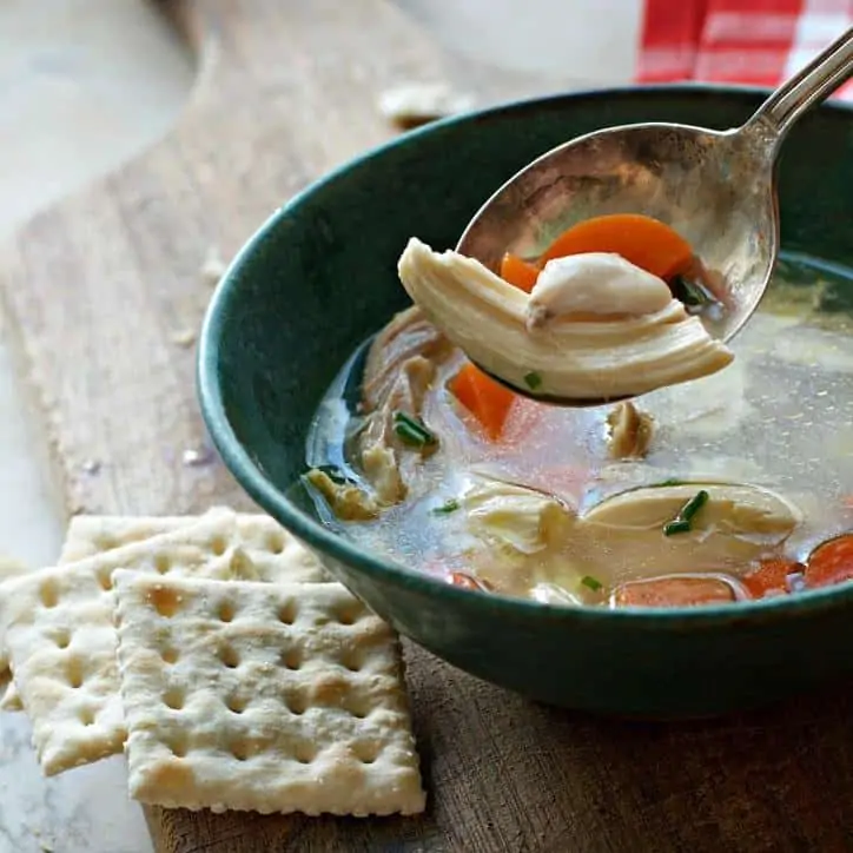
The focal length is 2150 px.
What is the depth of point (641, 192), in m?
0.39
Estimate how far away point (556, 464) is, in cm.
38.3
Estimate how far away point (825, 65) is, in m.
0.38
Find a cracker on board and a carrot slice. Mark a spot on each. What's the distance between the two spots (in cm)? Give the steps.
Cracker on board: pixel (263, 699), depth ≈ 35.8 cm
Carrot slice: pixel (627, 243), depth ≈ 38.9 cm
Gap in the image plane ≈ 10.1 cm
Depth gap = 38.9 − 35.8 = 3.1 cm
Straight-line distance = √(gap in the image plane² + depth gap²) = √(10.1² + 3.1²) = 10.6 cm
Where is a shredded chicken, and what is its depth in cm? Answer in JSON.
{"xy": [396, 395], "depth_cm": 39.9}
